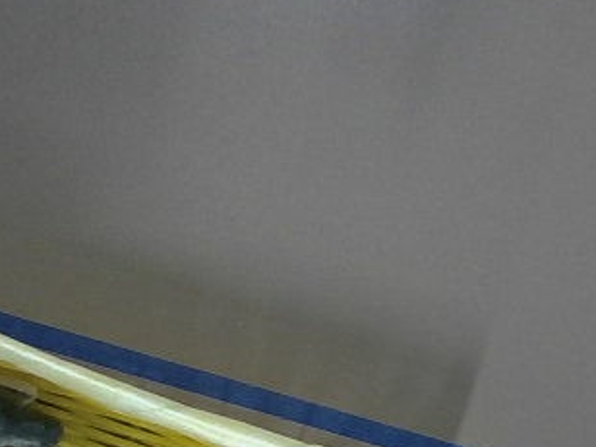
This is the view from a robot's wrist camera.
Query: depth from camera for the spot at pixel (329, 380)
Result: about 36.8 cm
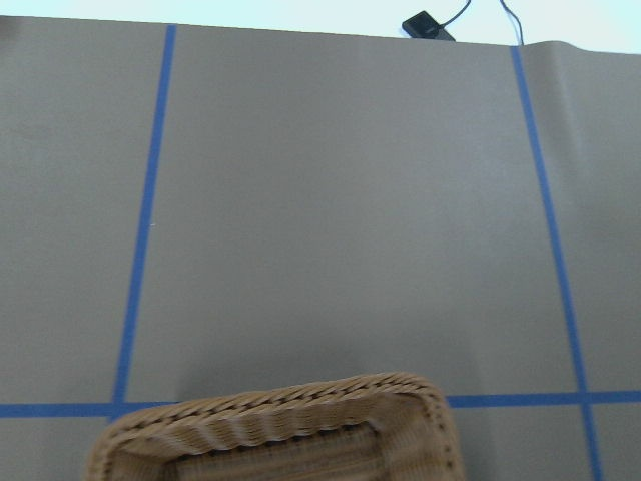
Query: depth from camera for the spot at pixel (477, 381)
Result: about 41.1 cm
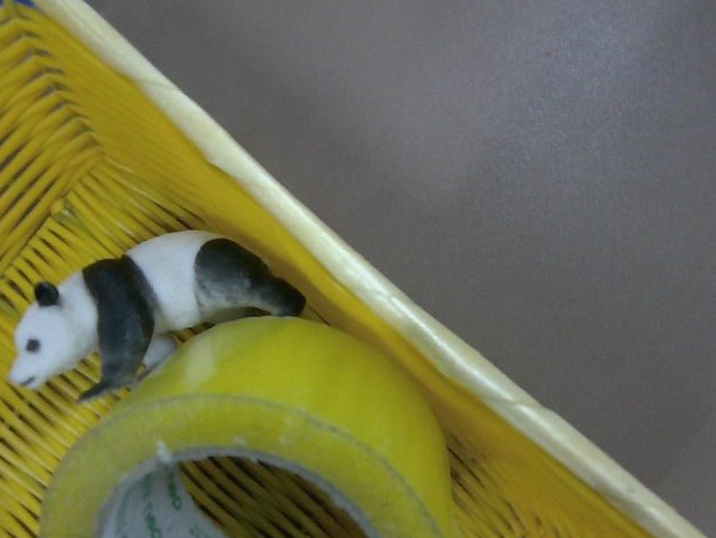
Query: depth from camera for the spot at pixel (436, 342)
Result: about 13.8 cm
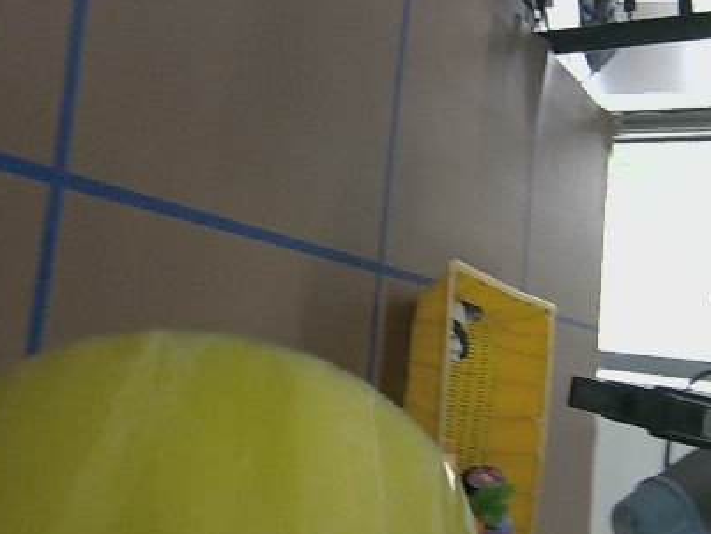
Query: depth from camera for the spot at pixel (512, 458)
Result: about 104.5 cm
